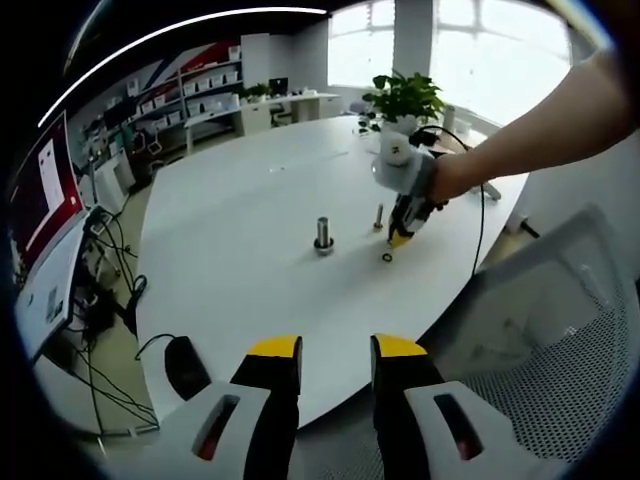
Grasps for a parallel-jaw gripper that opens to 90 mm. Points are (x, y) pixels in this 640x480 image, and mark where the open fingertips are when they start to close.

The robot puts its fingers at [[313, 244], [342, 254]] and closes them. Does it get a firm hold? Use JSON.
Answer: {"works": false, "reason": "misses"}

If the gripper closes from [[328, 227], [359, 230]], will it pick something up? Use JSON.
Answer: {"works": false, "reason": "finger_hits_object"}

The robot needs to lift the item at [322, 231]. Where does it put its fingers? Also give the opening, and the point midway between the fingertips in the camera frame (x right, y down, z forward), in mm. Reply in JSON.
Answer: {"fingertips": [[308, 234], [337, 236]], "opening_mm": 50, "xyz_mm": [-14, -13, 361]}

